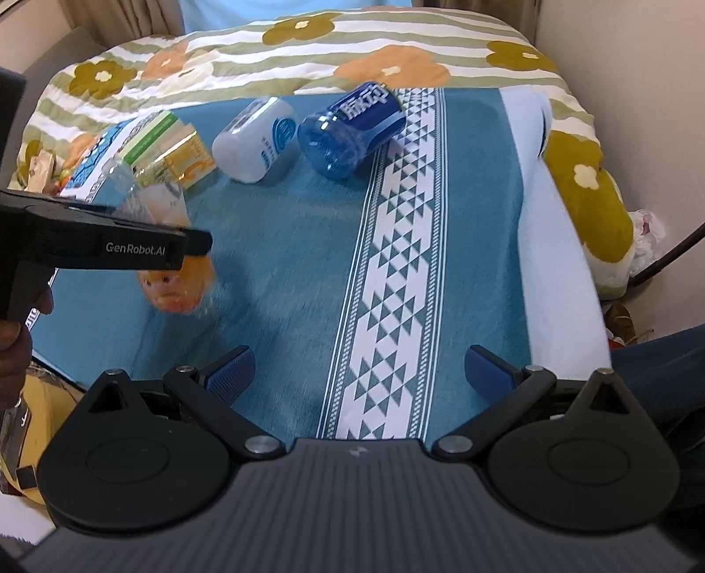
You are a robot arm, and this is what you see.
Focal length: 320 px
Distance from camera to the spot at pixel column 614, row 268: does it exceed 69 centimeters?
No.
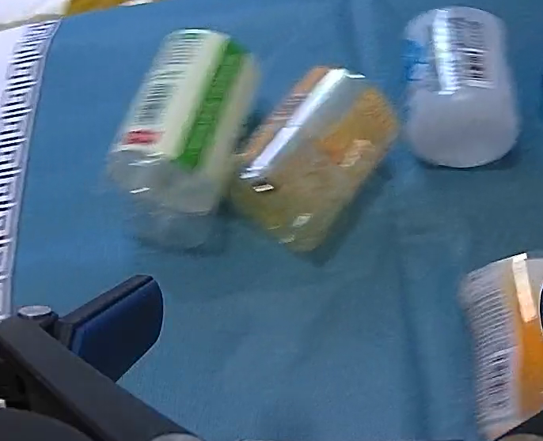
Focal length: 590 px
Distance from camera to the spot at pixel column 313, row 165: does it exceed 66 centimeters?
No.
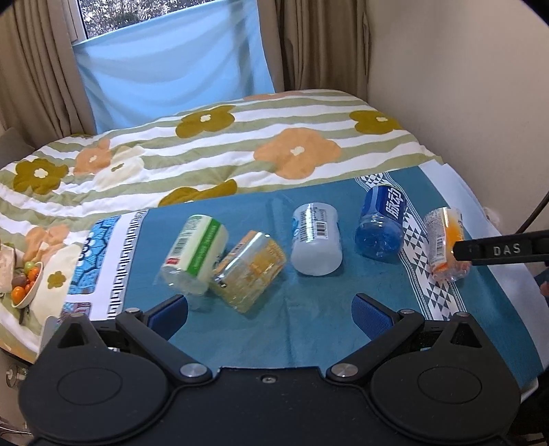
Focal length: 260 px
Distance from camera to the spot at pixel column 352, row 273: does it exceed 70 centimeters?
No.
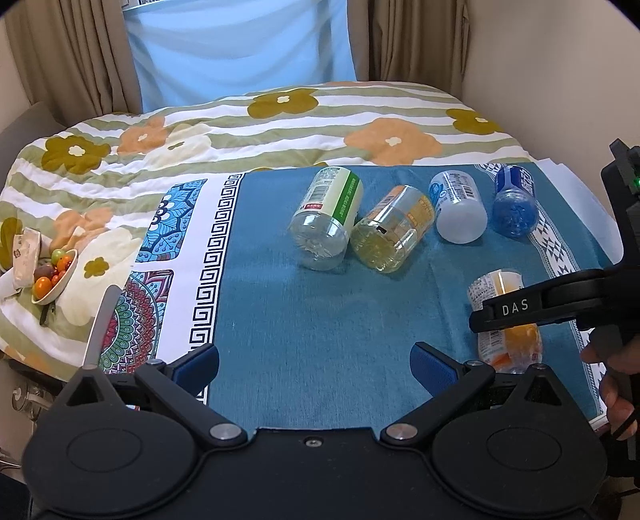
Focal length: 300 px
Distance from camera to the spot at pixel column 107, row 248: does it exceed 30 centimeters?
Yes.
